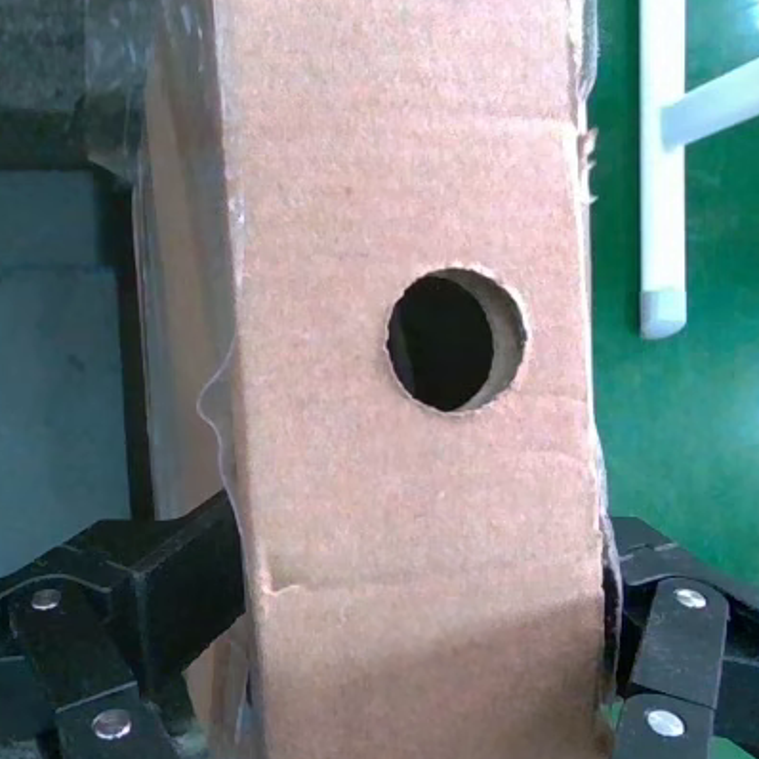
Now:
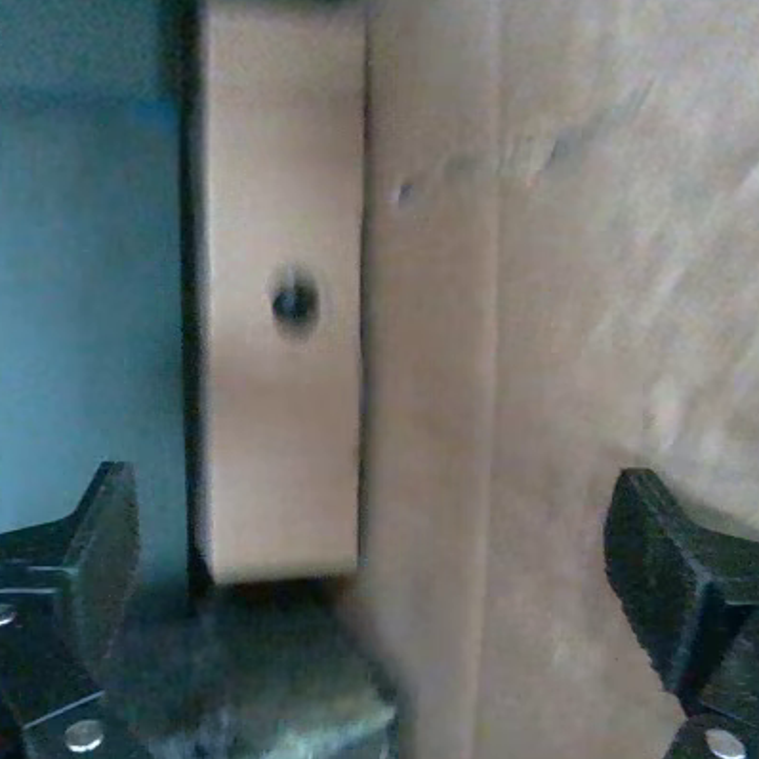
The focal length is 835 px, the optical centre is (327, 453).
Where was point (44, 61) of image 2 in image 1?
[14, 241]
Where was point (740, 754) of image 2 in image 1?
on the gripper
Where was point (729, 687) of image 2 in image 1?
on the gripper
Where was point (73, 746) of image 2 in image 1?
on the gripper
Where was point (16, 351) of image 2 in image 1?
out of view
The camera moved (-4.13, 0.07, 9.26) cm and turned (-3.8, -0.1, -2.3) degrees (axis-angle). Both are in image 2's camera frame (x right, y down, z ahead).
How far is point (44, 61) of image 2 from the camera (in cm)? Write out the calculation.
In image 1: (14, 241)
Lens distortion: small
Corrected for the turn = (14, 241) rotated by (3.8, 0.1, 2.3) degrees = (20, 168)
Shift in y = 168 − 61 = 107 px
Pixels from centre = 168 − 453 = -285 px
Depth = (focal length × move down − pixels from centre × move ahead) ÷ shift = (835 × 0.07 − (-285) × 9.26) ÷ 107 = (58.45 − (-2639.1)) ÷ 107 = 2697.55 ÷ 107 = 25.2 cm
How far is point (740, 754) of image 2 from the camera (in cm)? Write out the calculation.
In image 1: it moves with the camera, so can't triangulate
Depth ≈ 8.3 cm
